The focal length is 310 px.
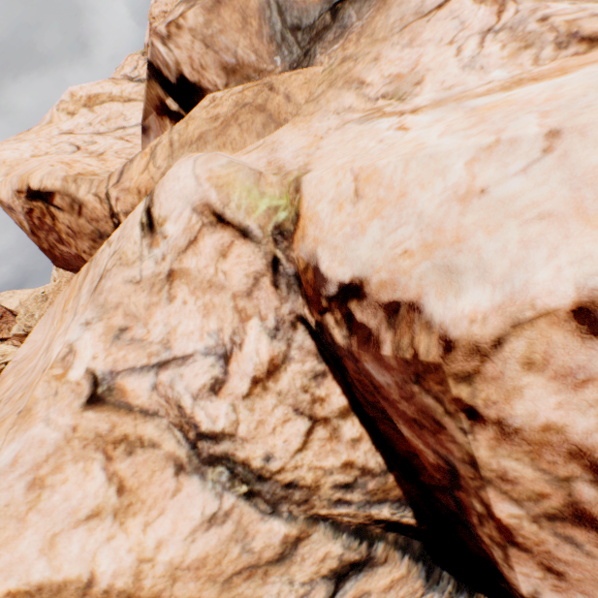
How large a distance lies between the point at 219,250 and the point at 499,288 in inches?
179

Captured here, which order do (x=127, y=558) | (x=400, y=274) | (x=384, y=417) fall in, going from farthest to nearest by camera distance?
(x=127, y=558)
(x=384, y=417)
(x=400, y=274)

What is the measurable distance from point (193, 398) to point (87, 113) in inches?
822

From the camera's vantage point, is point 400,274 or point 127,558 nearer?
point 400,274

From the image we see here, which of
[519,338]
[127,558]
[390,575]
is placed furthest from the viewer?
[390,575]

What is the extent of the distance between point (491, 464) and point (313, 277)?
11.0 feet

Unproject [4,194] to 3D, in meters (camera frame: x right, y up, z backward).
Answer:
(-11.92, 4.22, -12.43)

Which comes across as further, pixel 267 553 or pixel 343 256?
pixel 267 553

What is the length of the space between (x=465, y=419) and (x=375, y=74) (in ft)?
22.5

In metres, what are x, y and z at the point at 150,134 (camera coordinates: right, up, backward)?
(-5.47, 6.07, -11.41)

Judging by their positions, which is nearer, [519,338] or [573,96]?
[519,338]

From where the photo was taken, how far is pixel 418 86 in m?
5.57

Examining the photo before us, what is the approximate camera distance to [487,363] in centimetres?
280

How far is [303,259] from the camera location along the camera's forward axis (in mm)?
5450

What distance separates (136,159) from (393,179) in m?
9.29

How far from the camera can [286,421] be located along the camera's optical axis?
5.69 metres

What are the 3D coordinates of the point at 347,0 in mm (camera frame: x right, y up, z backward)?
(1244, 7676, -8036)

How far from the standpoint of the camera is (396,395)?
13.1ft

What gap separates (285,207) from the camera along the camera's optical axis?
233 inches

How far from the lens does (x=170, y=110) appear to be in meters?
10.3

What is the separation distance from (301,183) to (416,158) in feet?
7.45

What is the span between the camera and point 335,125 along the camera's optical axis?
21.3 feet

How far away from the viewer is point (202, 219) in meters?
5.89
